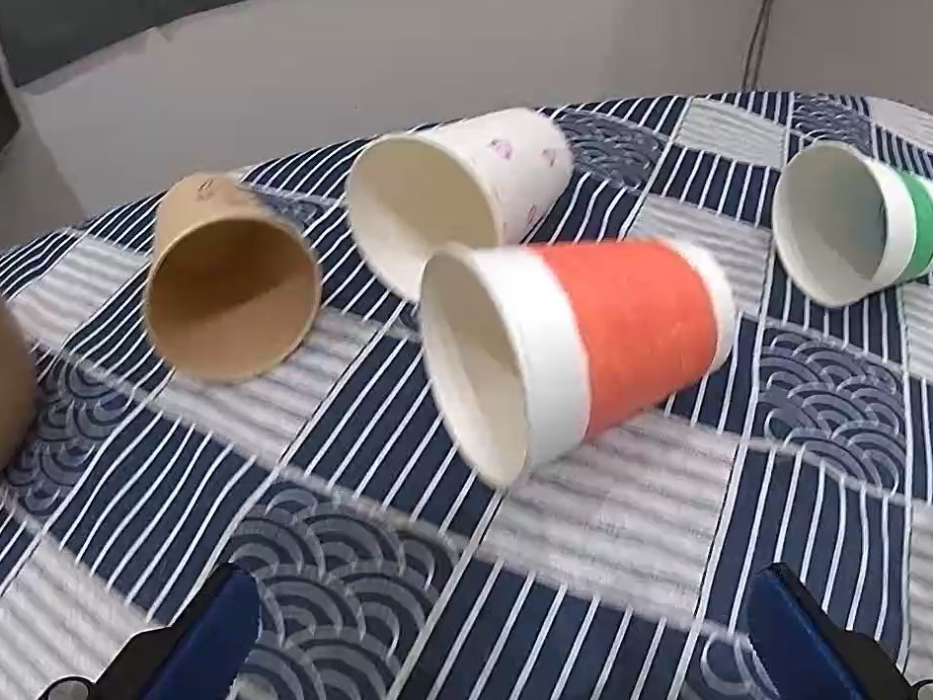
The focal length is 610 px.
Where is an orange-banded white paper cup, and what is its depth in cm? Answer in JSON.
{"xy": [548, 346], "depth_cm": 15.6}
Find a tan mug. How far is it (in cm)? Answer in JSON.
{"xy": [235, 278], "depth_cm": 24.4}
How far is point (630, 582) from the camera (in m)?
0.178
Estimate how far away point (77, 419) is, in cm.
21.4
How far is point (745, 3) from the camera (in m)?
0.825
